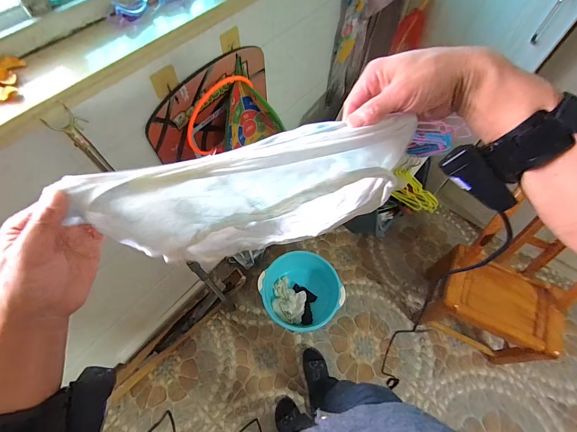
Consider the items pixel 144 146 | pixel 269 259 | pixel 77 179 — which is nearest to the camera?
pixel 77 179

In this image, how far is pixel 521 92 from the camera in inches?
9.16

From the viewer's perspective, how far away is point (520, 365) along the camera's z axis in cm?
135.0

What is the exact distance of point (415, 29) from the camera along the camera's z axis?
3.528 ft

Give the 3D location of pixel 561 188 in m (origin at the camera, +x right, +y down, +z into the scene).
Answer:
(0.215, -0.022, 0.232)

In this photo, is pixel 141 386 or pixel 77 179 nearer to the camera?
pixel 77 179

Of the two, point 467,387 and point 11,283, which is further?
point 467,387

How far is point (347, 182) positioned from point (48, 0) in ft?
2.10

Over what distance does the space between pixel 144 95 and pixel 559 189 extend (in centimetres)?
70.3

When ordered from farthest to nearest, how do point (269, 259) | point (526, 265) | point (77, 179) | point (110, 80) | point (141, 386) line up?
point (269, 259) → point (141, 386) → point (526, 265) → point (110, 80) → point (77, 179)

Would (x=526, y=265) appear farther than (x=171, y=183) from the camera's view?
Yes

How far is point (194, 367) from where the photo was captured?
128.8cm

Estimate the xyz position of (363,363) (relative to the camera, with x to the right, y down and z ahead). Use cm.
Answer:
(32.7, 64.7, 129.6)

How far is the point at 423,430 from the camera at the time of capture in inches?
13.31

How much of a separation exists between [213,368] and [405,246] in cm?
114.5

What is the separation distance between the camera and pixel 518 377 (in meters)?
1.33

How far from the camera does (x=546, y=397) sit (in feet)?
4.28

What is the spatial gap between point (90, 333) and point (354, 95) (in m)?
1.20

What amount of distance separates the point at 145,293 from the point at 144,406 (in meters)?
0.46

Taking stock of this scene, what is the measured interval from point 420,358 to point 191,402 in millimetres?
1003

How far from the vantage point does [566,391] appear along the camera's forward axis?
1342 mm

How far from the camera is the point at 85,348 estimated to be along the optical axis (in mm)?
1041

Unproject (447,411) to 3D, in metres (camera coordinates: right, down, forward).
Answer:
(0.668, 0.826, 1.244)
